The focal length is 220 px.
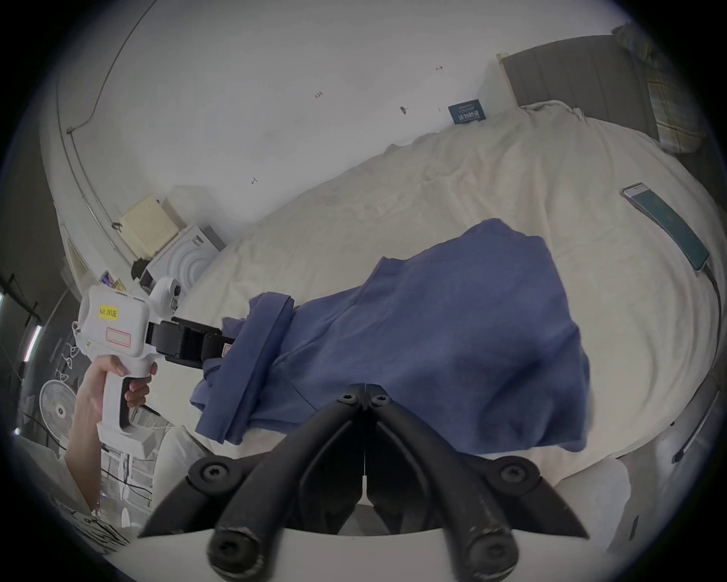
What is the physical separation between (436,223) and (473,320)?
0.603 ft

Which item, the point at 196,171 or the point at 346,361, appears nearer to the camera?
the point at 346,361

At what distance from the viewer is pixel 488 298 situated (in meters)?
0.125

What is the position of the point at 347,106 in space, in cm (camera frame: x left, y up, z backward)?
(7.8, 93.2, -82.2)

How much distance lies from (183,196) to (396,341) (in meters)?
1.977

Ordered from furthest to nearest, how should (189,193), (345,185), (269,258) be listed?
(189,193), (345,185), (269,258)

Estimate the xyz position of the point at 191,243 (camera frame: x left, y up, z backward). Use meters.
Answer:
(1.231, 0.339, -1.197)

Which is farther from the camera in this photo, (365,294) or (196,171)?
(196,171)

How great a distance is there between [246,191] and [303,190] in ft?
1.387

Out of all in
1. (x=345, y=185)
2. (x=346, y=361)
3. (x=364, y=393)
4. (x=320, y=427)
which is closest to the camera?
(x=320, y=427)

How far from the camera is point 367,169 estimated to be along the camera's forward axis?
69.9 cm

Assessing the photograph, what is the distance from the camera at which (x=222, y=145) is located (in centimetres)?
96.6

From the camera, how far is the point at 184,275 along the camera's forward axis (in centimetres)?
110.8

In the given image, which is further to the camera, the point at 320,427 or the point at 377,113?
the point at 377,113

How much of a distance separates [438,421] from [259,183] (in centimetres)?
148.3

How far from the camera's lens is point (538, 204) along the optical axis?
189 millimetres

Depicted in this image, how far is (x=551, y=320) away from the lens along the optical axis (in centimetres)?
9.5

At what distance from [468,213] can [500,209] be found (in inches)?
1.65

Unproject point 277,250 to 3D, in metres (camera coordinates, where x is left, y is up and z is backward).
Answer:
(0.219, 0.104, -0.516)

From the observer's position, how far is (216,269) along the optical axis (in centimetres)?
87.7

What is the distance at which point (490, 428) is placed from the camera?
0.094 m

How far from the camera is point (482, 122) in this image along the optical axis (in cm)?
62.3

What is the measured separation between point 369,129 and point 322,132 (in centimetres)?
24.8
